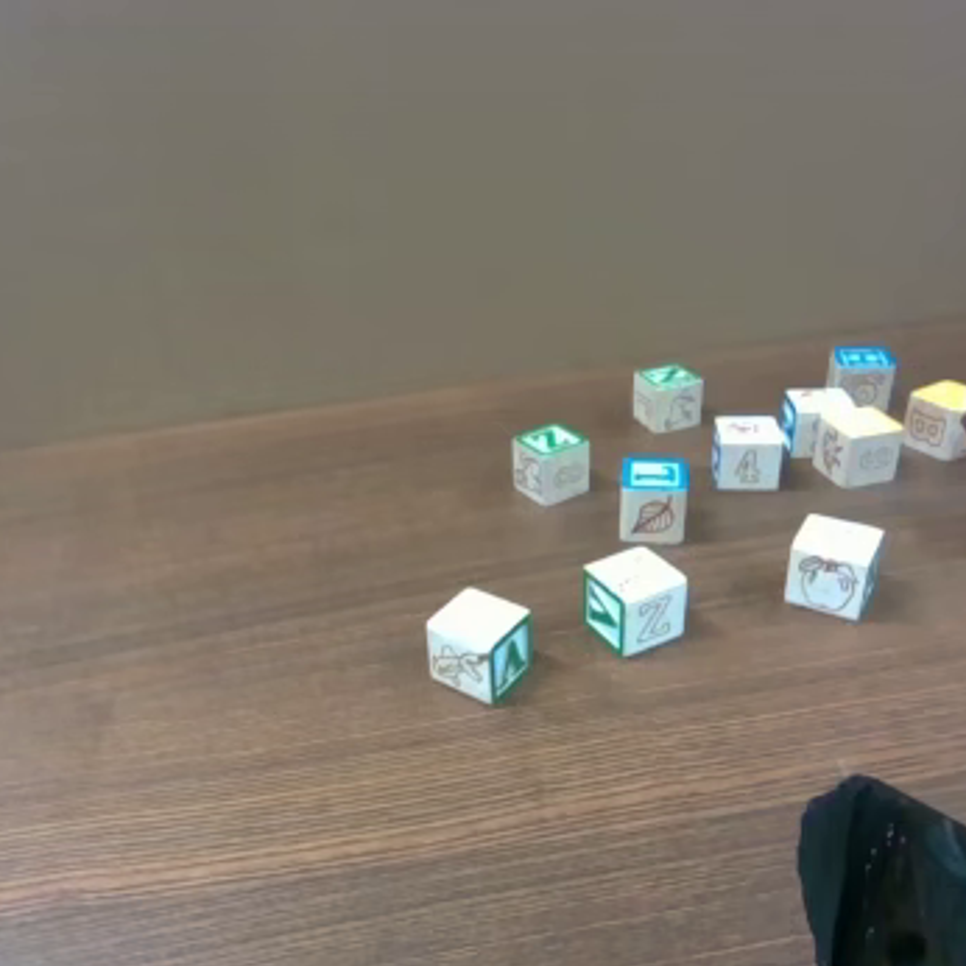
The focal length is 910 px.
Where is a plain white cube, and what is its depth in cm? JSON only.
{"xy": [838, 545], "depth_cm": 37.4}
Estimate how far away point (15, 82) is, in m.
0.519
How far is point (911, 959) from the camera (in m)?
0.082
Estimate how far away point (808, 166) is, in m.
0.587
